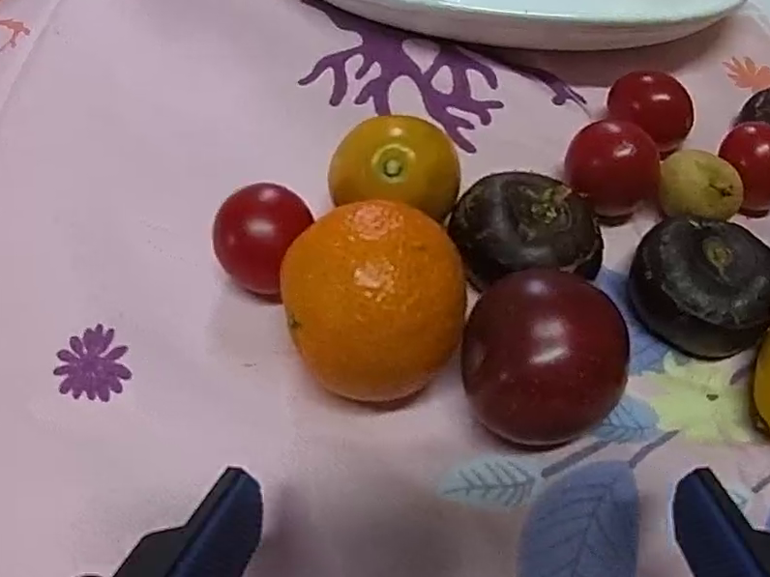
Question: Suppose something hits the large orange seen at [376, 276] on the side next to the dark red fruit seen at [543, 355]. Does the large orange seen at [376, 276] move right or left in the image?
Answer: Left.

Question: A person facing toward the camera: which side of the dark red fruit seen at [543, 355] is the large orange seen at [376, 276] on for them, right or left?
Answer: Right.

